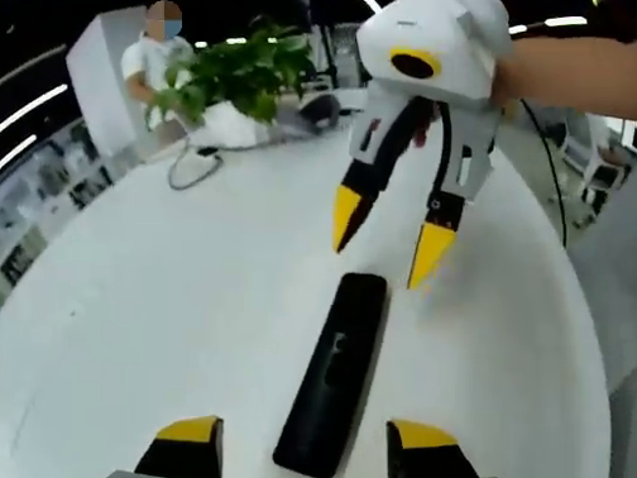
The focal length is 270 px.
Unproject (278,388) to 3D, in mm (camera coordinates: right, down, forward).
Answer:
(-28, 106, 169)

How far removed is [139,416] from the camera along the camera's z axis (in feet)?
0.503

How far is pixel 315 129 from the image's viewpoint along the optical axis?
55.5 centimetres

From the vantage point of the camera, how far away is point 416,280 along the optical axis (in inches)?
7.01

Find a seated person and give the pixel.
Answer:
[156,51]

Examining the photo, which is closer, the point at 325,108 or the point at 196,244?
the point at 196,244

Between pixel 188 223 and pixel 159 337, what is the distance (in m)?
0.194

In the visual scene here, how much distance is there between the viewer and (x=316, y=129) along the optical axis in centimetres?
55.6

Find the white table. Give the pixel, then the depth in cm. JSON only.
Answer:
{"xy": [142, 315], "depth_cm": 24.2}

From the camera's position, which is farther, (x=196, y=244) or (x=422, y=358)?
(x=196, y=244)

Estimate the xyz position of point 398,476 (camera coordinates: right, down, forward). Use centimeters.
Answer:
(2.7, 7.1, 5.6)

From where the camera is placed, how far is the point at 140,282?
285 mm

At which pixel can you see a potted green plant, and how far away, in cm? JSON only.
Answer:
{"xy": [244, 67], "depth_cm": 42.3}

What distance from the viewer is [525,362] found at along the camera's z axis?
0.476ft

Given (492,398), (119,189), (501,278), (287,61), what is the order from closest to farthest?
(492,398) < (501,278) < (287,61) < (119,189)

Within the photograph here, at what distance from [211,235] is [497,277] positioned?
1.083 ft

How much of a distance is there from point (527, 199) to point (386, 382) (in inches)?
13.04

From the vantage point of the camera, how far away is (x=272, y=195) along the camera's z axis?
0.377 metres

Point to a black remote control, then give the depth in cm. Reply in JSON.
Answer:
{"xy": [333, 371], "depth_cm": 16.2}

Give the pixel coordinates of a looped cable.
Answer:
[195,163]

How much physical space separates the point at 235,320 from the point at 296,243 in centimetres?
10.6

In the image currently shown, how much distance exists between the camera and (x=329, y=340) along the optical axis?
181 millimetres
